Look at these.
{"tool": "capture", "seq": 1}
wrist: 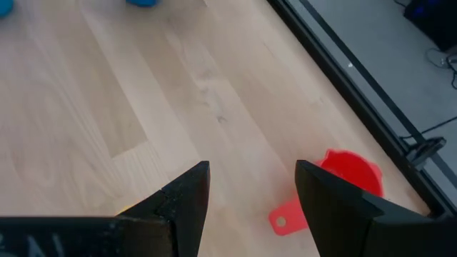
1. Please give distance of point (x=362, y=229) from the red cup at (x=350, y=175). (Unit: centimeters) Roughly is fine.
About 27 cm, straight-line.
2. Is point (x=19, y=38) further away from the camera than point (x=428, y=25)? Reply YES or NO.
NO
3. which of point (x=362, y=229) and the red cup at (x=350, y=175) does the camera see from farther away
The red cup at (x=350, y=175) is further.
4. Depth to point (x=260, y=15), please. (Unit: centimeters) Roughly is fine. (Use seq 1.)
Depth: 41 cm.
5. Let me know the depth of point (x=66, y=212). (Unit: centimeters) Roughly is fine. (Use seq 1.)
It's 25 cm away.
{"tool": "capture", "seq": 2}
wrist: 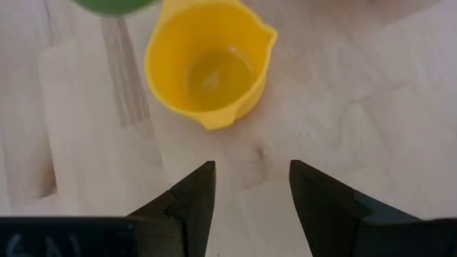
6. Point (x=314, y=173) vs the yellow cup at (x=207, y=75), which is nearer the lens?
Point (x=314, y=173) sits closer.
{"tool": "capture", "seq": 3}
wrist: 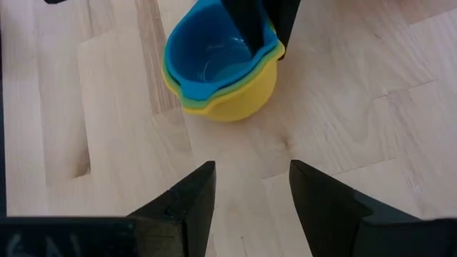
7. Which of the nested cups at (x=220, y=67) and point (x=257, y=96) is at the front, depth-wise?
The closer one is point (x=257, y=96).
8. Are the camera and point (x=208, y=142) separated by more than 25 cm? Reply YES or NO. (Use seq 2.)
NO
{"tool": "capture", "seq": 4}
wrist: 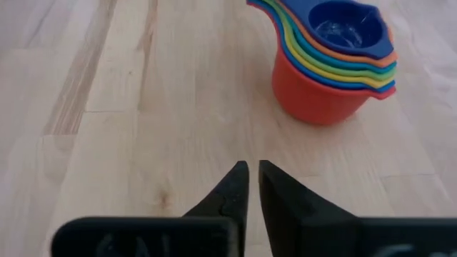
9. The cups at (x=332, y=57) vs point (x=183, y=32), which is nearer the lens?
Closer: the cups at (x=332, y=57)
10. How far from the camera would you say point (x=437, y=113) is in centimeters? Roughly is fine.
Around 21 cm.
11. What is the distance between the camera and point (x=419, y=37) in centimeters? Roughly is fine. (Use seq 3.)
It's 17 cm away.
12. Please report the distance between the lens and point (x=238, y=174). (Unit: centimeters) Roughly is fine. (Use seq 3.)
Roughly 18 cm.
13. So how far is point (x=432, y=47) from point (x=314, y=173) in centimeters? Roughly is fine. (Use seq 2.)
15 cm
